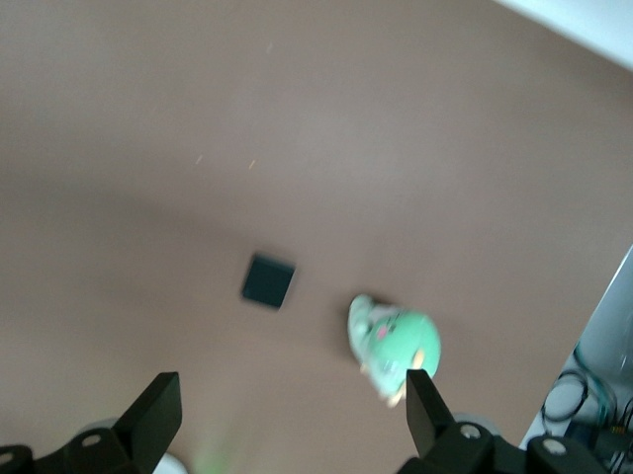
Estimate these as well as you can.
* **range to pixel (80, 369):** 66.3 centimetres
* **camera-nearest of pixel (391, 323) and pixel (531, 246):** Pixel (391, 323)
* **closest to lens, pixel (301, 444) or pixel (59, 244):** Pixel (59, 244)
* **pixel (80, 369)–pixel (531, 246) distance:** 82.8 centimetres
